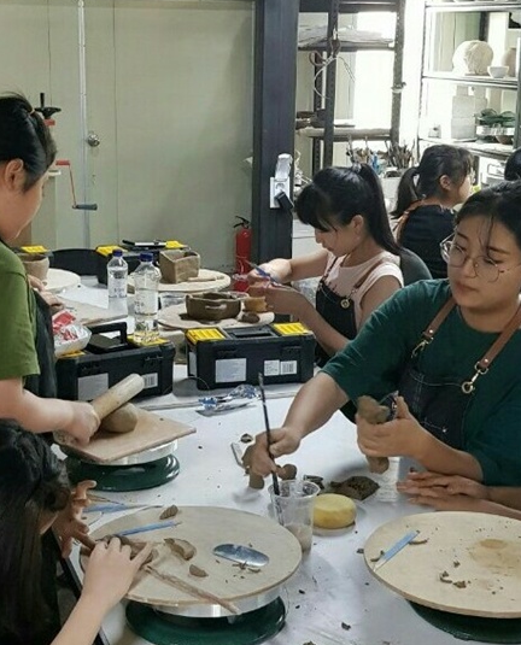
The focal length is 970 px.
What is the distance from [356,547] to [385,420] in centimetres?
28

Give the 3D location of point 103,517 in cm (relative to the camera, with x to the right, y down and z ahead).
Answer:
(-31, 38, 189)

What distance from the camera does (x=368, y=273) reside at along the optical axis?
2.98 m

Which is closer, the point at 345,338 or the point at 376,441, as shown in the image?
the point at 376,441

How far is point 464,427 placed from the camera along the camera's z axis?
2.03 m

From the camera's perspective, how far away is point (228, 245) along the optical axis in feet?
20.9

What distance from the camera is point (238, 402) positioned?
261 centimetres

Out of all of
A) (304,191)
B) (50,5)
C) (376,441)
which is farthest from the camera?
(50,5)

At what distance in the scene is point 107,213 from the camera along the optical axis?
19.9ft

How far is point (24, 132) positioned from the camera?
74.4 inches

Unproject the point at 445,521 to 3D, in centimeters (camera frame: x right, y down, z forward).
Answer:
(32, 35, 170)

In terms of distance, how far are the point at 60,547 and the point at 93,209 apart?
396 cm

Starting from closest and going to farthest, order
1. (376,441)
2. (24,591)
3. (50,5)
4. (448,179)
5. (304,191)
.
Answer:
(24,591) < (376,441) < (304,191) < (448,179) < (50,5)

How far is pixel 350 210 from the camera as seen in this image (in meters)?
2.92

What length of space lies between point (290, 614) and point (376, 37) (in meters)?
4.81

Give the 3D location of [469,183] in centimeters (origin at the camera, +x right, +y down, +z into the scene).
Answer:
(86, -57, 402)

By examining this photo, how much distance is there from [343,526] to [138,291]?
5.43ft

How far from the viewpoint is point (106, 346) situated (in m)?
2.63

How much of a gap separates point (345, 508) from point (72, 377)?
3.05 ft

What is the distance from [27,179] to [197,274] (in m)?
1.89

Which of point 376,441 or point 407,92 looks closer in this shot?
point 376,441

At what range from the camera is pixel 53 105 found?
19.0 ft

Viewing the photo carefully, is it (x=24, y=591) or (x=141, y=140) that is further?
(x=141, y=140)
